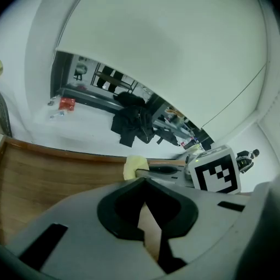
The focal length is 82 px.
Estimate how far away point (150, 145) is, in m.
0.78
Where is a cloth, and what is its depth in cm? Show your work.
Pixel: (134, 165)
Edge pixels: (124, 167), (149, 167)
Size in pixels = 149 - 124 = 25 px
Actual size ≈ 5.9 cm
Distance = focal length × actual size / size in pixels = 82 × 5.9 / 25 = 19.4 cm
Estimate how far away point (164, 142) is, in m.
0.97
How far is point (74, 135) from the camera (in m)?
0.41
